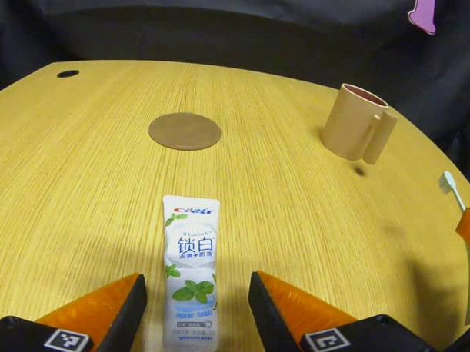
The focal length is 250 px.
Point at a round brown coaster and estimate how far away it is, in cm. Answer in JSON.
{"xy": [181, 131], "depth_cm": 29.7}
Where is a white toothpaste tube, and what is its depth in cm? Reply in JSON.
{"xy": [188, 211], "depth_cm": 18.9}
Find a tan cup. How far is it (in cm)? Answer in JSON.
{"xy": [359, 125], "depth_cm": 25.7}
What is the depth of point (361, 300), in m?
0.145
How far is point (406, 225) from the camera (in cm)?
21.2
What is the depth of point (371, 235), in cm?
19.8
